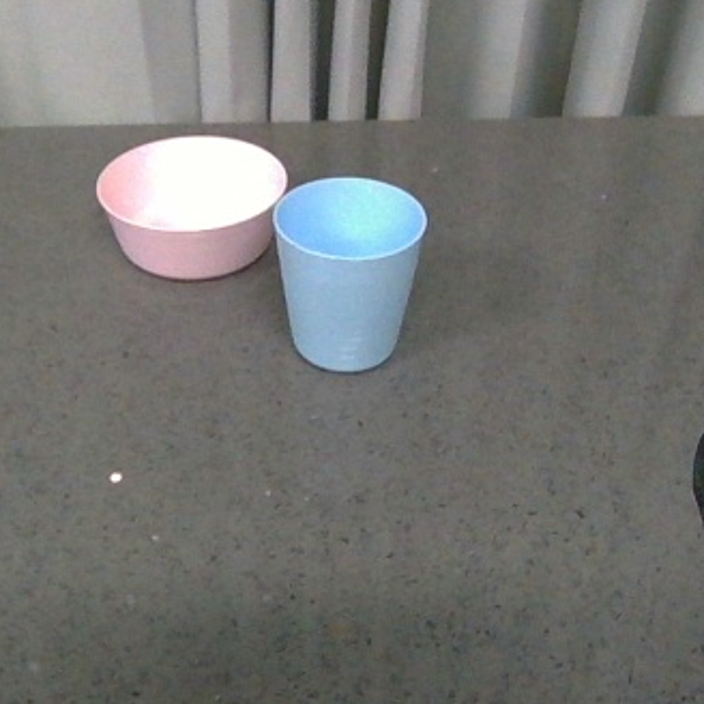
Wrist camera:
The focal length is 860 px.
The blue cup near (350, 235) is located 38 cm from the end effector's fingertips.
